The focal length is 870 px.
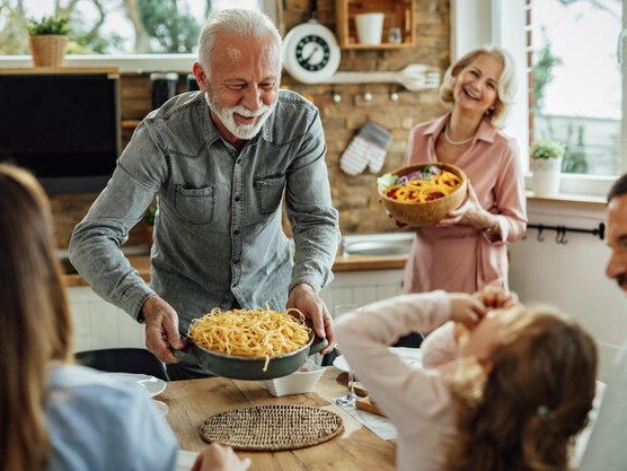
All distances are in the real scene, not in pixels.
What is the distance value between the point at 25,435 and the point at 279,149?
169cm

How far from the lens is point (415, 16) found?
16.3 ft

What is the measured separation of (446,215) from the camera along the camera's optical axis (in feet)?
10.5

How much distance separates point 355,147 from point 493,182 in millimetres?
1437

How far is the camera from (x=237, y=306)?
274 cm

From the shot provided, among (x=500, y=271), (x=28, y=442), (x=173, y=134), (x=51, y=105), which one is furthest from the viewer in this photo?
(x=51, y=105)

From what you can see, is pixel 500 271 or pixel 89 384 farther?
pixel 500 271

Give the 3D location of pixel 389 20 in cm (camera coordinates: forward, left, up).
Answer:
(496, -43, 122)

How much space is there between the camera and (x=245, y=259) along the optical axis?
8.89 ft

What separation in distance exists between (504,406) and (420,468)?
223 millimetres

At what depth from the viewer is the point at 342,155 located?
4.97 m

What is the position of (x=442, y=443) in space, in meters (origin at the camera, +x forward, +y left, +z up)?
(1.40, -0.21, -0.34)

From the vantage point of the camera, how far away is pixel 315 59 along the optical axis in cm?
479

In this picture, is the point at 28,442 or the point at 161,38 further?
the point at 161,38

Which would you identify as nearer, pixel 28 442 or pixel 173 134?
pixel 28 442

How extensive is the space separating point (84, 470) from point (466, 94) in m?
2.85

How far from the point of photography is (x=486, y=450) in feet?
4.28

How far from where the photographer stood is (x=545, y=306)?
1371 mm

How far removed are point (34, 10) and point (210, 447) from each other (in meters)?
3.77

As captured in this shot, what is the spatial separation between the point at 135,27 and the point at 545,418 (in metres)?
4.06

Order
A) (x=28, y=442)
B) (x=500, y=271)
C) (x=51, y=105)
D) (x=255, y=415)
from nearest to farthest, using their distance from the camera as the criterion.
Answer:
(x=28, y=442) < (x=255, y=415) < (x=500, y=271) < (x=51, y=105)

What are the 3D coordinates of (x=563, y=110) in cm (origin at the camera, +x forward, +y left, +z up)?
(459, -132, 66)

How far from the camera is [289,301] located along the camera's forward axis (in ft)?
7.87
